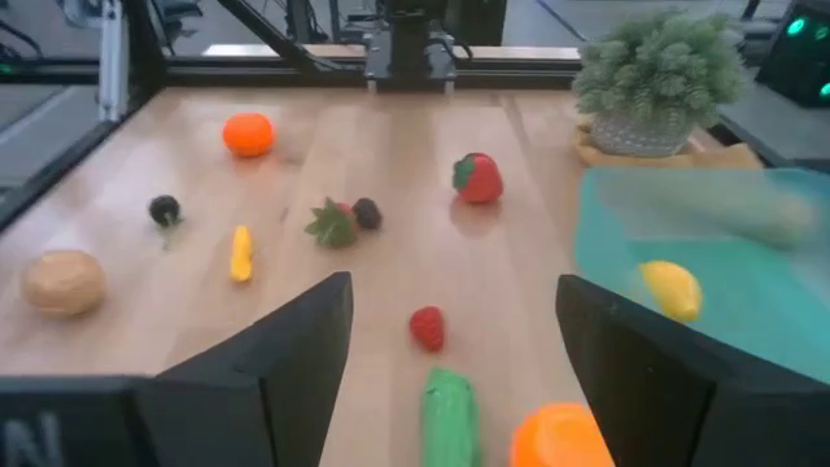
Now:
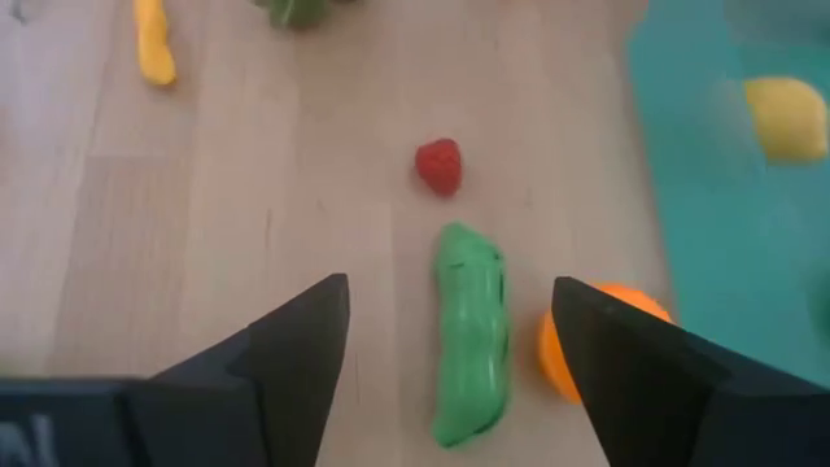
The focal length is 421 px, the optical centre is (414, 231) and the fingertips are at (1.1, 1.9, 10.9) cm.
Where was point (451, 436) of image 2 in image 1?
out of view
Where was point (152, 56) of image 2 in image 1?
[238, 264]
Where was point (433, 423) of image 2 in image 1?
out of view
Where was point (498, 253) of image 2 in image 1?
[470, 385]
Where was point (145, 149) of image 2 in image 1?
[220, 322]
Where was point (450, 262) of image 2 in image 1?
[428, 390]
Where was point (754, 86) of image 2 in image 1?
[647, 269]
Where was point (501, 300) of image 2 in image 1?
[467, 417]
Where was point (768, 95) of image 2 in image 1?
[655, 274]
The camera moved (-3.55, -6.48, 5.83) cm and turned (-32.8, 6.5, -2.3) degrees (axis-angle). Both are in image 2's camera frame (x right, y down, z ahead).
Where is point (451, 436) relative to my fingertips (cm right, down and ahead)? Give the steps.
Same point in image 1: out of view, so can't triangulate
Depth ~ 17.0 cm
Right of the camera = (x - centre x) * depth / focal length = (451 - 414) * 17.0 / 421 = 1.5 cm
Down from the camera = (y - centre y) * depth / focal length = (436 - 231) * 17.0 / 421 = 8.3 cm
From the fingertips = (right, down, depth) - fingertips = (1.5, 8.3, 17.0) - (1.1, 1.9, 10.9) = (0.4, 6.4, 6.1) cm
Between the fingers? no
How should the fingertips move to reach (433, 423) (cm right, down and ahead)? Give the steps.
Same point in image 1: out of view, so can't triangulate
Depth ~ 17.5 cm
Right of the camera = (x - centre x) * depth / focal length = (433 - 414) * 17.5 / 421 = 0.8 cm
Down from the camera = (y - centre y) * depth / focal length = (423 - 231) * 17.5 / 421 = 8.0 cm
From the fingertips = (right, down, depth) - fingertips = (0.8, 8.0, 17.5) - (1.1, 1.9, 10.9) = (-0.3, 6.1, 6.6) cm
Between the fingers? no
